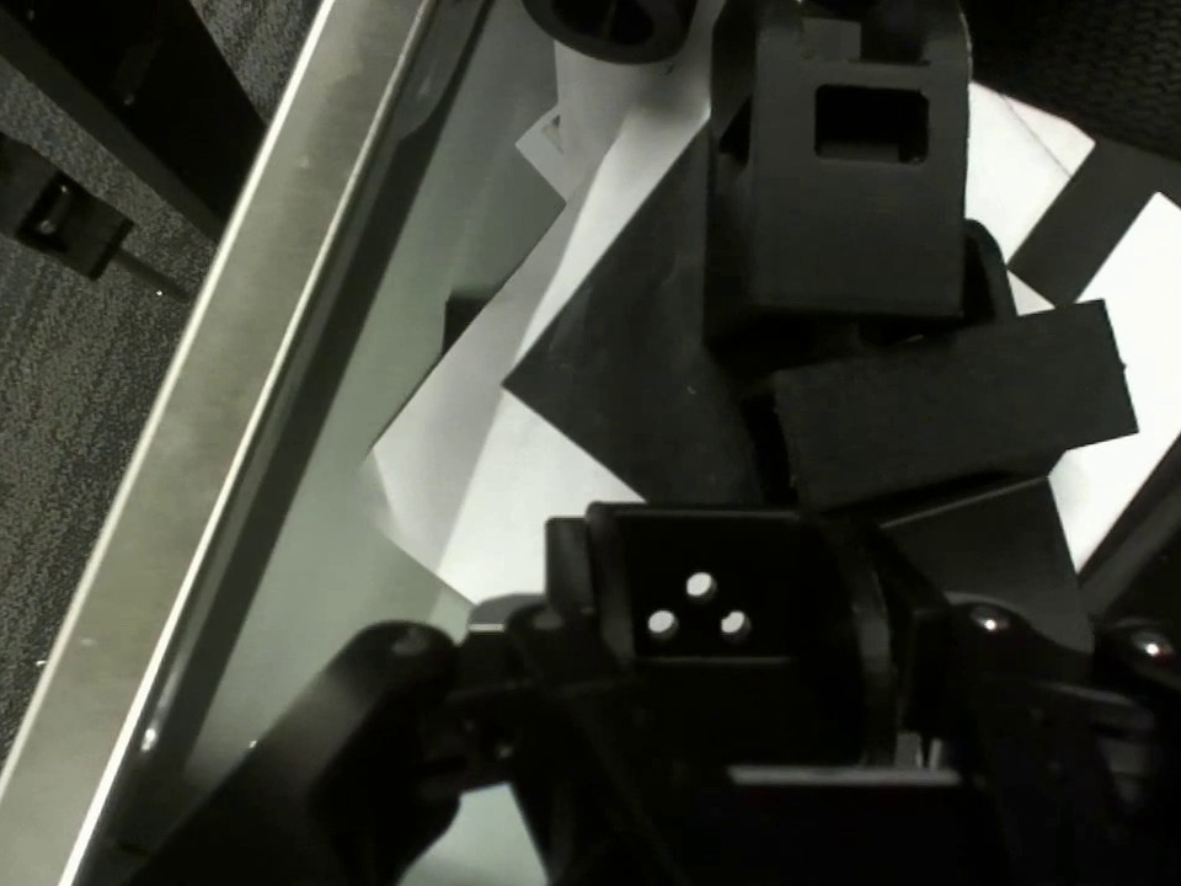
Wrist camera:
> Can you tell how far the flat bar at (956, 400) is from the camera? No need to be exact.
Its depth is about 19 centimeters.
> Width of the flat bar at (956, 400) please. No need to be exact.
About 3 centimeters across.
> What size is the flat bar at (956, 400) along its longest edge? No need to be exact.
It measures roughly 8 centimeters.
